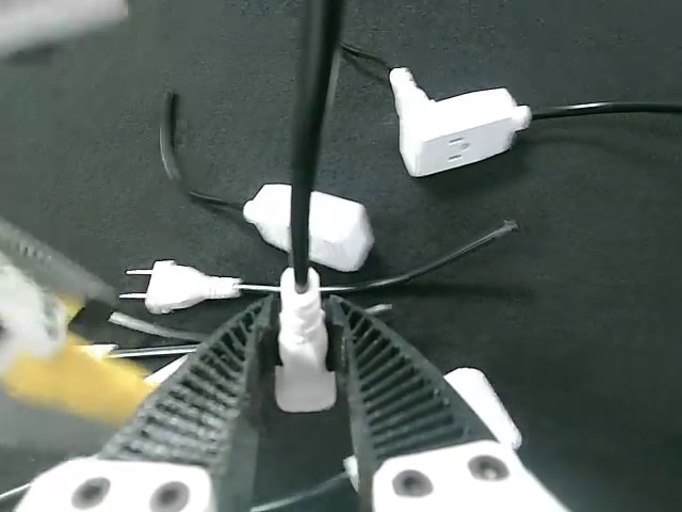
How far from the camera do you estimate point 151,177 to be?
0.892 feet

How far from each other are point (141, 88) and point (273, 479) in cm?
25.0

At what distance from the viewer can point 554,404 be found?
0.581 ft

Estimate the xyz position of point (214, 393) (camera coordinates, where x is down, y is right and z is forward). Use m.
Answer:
(0.028, -0.023, 0.093)

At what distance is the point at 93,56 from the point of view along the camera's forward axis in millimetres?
340

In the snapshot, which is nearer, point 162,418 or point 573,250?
point 162,418

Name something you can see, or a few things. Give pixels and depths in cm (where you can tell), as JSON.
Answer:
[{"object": "plain white block", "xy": [314, 226]}, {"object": "large outlet socket", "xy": [458, 130], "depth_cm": 21.4}, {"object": "white plug", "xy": [301, 373], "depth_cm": 12.2}]

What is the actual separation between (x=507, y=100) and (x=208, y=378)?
0.595ft

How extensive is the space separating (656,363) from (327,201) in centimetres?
13.8

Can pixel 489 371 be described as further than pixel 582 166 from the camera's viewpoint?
No

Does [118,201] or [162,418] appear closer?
[162,418]

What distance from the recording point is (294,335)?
0.378ft

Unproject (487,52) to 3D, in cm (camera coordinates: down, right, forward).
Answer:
(-10.7, 8.4, 26.7)

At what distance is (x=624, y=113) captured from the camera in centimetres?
23.1

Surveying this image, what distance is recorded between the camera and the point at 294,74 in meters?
0.29

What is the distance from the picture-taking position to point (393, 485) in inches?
2.88

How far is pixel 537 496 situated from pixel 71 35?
0.41m

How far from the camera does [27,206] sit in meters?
0.28
